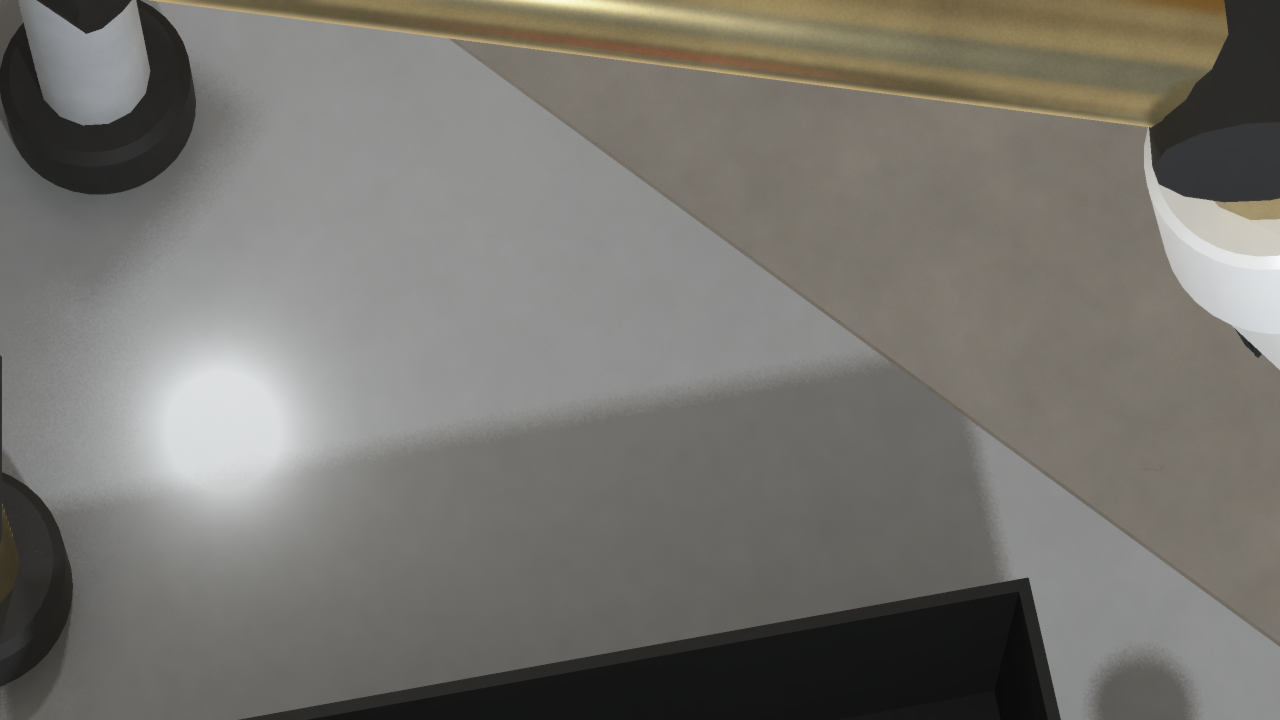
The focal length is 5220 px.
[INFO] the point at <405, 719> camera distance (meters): 1.76
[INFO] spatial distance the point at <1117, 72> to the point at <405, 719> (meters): 0.44
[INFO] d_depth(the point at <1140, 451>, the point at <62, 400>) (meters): 0.69
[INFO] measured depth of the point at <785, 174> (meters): 2.64
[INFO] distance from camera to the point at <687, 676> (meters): 1.77
